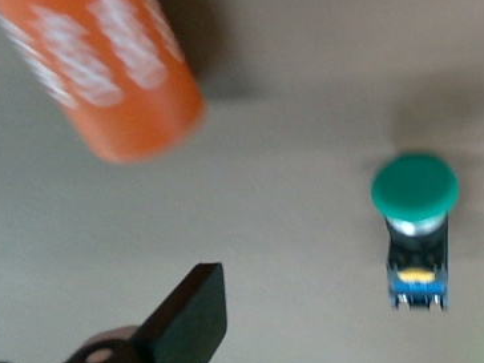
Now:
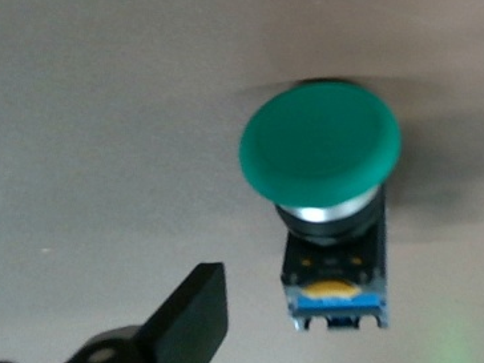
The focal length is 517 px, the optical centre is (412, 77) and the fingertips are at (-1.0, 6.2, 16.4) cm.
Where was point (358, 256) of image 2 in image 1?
[432, 256]
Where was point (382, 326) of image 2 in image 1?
[444, 309]
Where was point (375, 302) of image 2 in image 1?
[441, 289]
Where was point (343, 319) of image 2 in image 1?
[420, 299]
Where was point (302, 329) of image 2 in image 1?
[394, 306]
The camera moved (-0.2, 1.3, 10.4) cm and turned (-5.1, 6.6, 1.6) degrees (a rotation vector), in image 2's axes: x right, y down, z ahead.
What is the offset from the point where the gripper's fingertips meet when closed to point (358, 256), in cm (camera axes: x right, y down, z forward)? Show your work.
In image 1: (432, 256)
Lens distortion: small
With the camera's turn undone = (432, 256) rotated by (5.1, -6.6, -1.6) degrees = (377, 206)
Shift in y = 206 − 256 = -50 px
Pixels from centre = 206 − 77 = 129 px
Depth = (focal length × move down − pixels from centre × move ahead) ÷ shift = (517 × 1.3 − 129 × 10.4) ÷ (-50) = (672.1 − 1341.6) ÷ (-50) = -669.5 ÷ (-50) = 13.4 cm
Right of the camera = (x − centre x) × depth ÷ focal length = (358 − 412) × 13.4 ÷ 517 = -1.4 cm
Down from the camera = (y − centre y) × depth ÷ focal length = (256 − 77) × 13.4 ÷ 517 = 4.6 cm
From the fingertips = (right, down, depth) − fingertips = (-1.4, 4.6, 13.4) − (-1.0, 6.2, 16.4) = (-0.4, -1.6, -3.0) cm
If I closed now, would that point be between the fingertips? no
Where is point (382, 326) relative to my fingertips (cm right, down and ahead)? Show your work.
In image 1: (444, 309)
Lens distortion: small
With the camera's turn undone = (444, 309) rotated by (5.1, -6.6, -1.6) degrees = (390, 255)
Shift in y = 255 − 326 = -71 px
Pixels from centre = 255 − 77 = 178 px
Depth = (focal length × move down − pixels from centre × move ahead) ÷ shift = (517 × 1.3 − 178 × 10.4) ÷ (-71) = (672.1 − 1851.2) ÷ (-71) = -1179.1 ÷ (-71) = 16.6 cm
Right of the camera = (x − centre x) × depth ÷ focal length = (382 − 412) × 16.6 ÷ 517 = -1.0 cm
Down from the camera = (y − centre y) × depth ÷ focal length = (326 − 77) × 16.6 ÷ 517 = 8.0 cm
From the fingertips = (right, down, depth) − fingertips = (-1.0, 8.0, 16.6) − (-1.0, 6.2, 16.4) = (0.0, 1.8, 0.2) cm
If I closed now, would that point be between the fingertips? no
